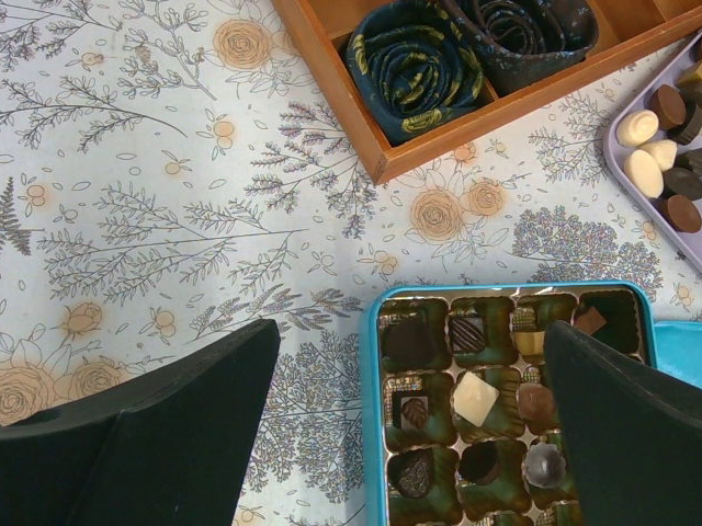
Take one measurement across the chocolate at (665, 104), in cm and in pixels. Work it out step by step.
Actual size ≈ 3.3 cm
Edge pixels: (657, 90), (677, 125)
Size in pixels = sqrt((677 - 657)^2 + (125 - 90)^2) = 40 px
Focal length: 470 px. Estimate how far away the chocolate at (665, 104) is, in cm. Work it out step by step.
Depth = focal length * actual size / size in pixels = 470 * 3.3 / 40 = 38.8 cm
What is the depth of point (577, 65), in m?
0.33
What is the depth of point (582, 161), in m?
0.38
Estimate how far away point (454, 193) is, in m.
0.35
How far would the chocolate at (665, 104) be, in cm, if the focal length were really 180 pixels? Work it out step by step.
Depth = focal length * actual size / size in pixels = 180 * 3.3 / 40 = 14.8 cm
